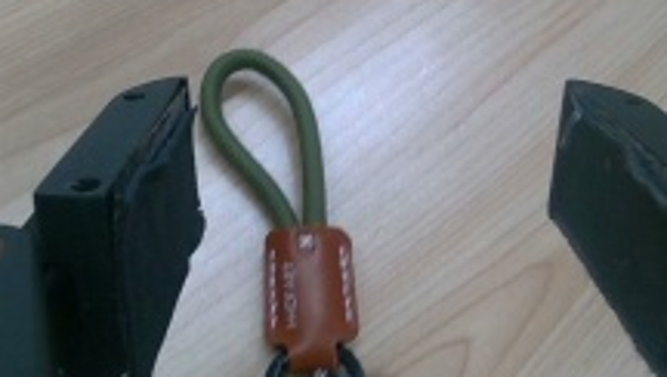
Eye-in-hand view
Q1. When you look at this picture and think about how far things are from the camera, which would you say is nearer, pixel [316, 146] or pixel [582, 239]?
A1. Pixel [582, 239].

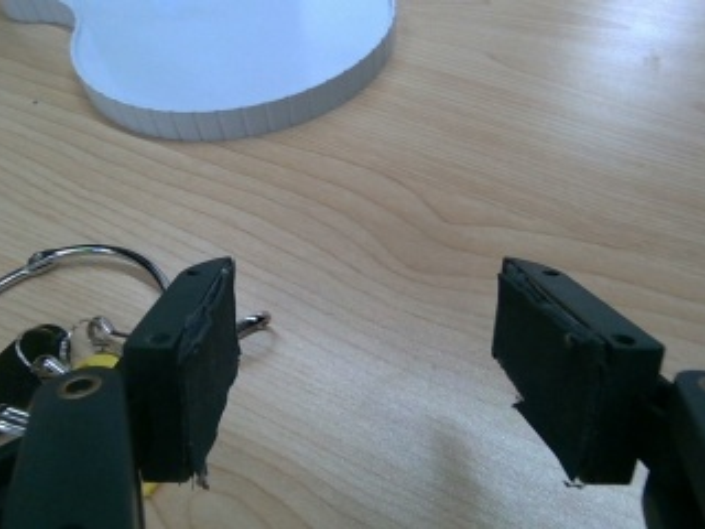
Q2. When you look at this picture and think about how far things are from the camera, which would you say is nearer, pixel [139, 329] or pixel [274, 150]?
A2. Pixel [139, 329].

